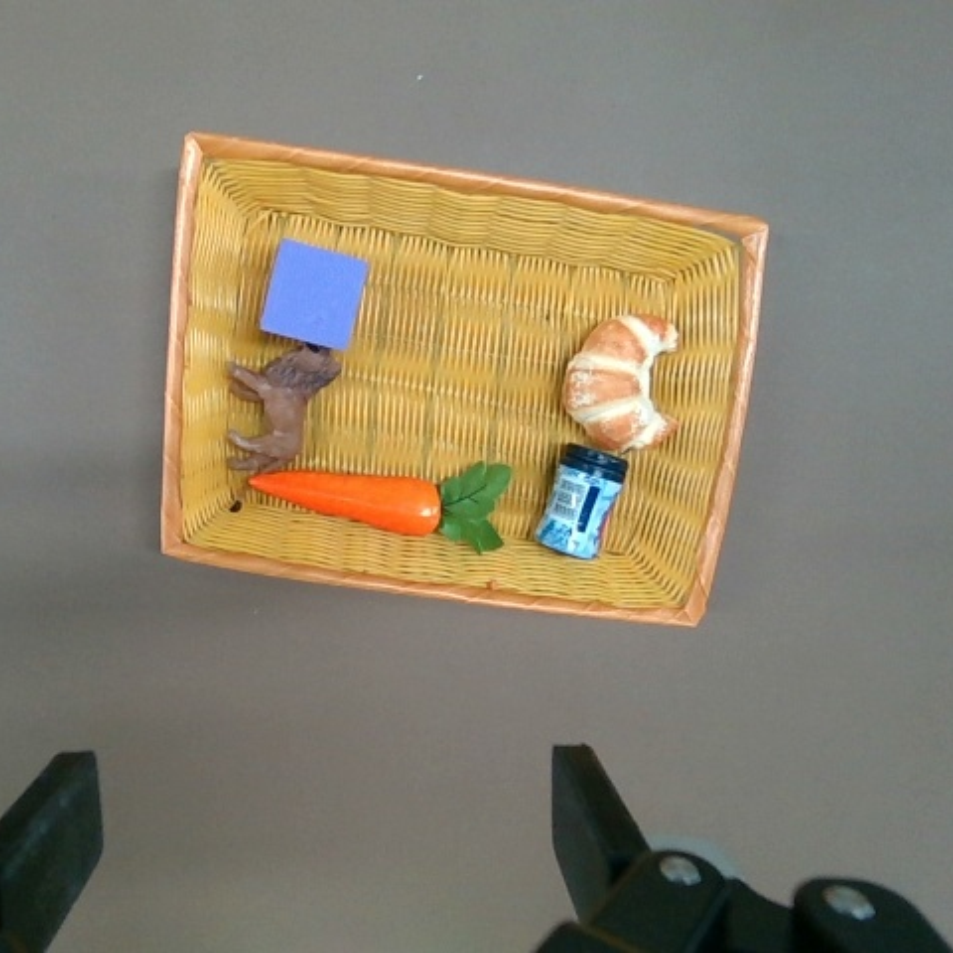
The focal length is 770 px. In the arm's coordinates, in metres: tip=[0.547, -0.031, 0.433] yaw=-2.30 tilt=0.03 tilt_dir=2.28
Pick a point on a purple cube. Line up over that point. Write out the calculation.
Purple cube: pixel (314, 294)
Where the gripper would land: (361, 478)
Gap right in the image ≈ -0.028 m
Gap up in the image ≈ 0.129 m
Image right, in the arm's axes = (cos(yaw), sin(yaw)) = (cos(-2.30), sin(-2.30)) = (-0.666, -0.746)
Image up, in the arm's axes = (-sin(yaw), cos(yaw)) = (0.746, -0.666)
Move = gap right × image right + gap up × image up = -0.028 × (-0.666, -0.746) + 0.129 × (0.746, -0.666) = (0.115, -0.065) m
New position = tip + move = (0.547, -0.031) + (0.115, -0.065) = (0.662, -0.096) m
Distance to move = √(0.115² + (-0.065)²) = 0.132 m
Lined up to begin with (within 0.02 m)? 0.132 ≥ 0.02, so no
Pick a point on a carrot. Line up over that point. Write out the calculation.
Carrot: pixel (354, 499)
Where the gripper would land: (361, 478)
Gap right in the image ≈ -0.006 m
Gap up in the image ≈ -0.015 m
Image right, in the arm's axes = (cos(yaw), sin(yaw)) = (cos(-2.30), sin(-2.30)) = (-0.666, -0.746)
Image up, in the arm's axes = (-sin(yaw), cos(yaw)) = (0.746, -0.666)
Move = gap right × image right + gap up × image up = -0.006 × (-0.666, -0.746) + (-0.015) × (0.746, -0.666) = (-0.007, 0.014) m
New position = tip + move = (0.547, -0.031) + (-0.007, 0.014) = (0.540, -0.017) m
Distance to move = √((-0.007)² + 0.014²) = 0.016 m
Lined up to begin with (within 0.02 m)? 0.016 < 0.02, so yes
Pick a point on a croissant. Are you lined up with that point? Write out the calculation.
Croissant: pixel (622, 382)
Where the gripper would land: (361, 478)
Gap right in the image ≈ 0.184 m
Gap up in the image ≈ 0.068 m
Image right, in the arm's axes = (cos(yaw), sin(yaw)) = (cos(-2.30), sin(-2.30)) = (-0.666, -0.746)
Image up, in the arm's axes = (-sin(yaw), cos(yaw)) = (0.746, -0.666)
Move = gap right × image right + gap up × image up = 0.184 × (-0.666, -0.746) + 0.068 × (0.746, -0.666) = (-0.072, -0.183) m
New position = tip + move = (0.547, -0.031) + (-0.072, -0.183) = (0.475, -0.214) m
Distance to move = √((-0.072)² + (-0.183)²) = 0.197 m
Lined up (within 0.02 m)? 0.197 ≥ 0.02, so no
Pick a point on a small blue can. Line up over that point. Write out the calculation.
Small blue can: pixel (582, 501)
Where the gripper would land: (361, 478)
Gap right in the image ≈ 0.158 m
Gap up in the image ≈ -0.016 m
Image right, in the arm's axes = (cos(yaw), sin(yaw)) = (cos(-2.30), sin(-2.30)) = (-0.666, -0.746)
Image up, in the arm's axes = (-sin(yaw), cos(yaw)) = (0.746, -0.666)
Move = gap right × image right + gap up × image up = 0.158 × (-0.666, -0.746) + (-0.016) × (0.746, -0.666) = (-0.117, -0.107) m
New position = tip + move = (0.547, -0.031) + (-0.117, -0.107) = (0.430, -0.138) m
Distance to move = √((-0.117)² + (-0.107)²) = 0.159 m
Lined up to begin with (within 0.02 m)? 0.159 ≥ 0.02, so no
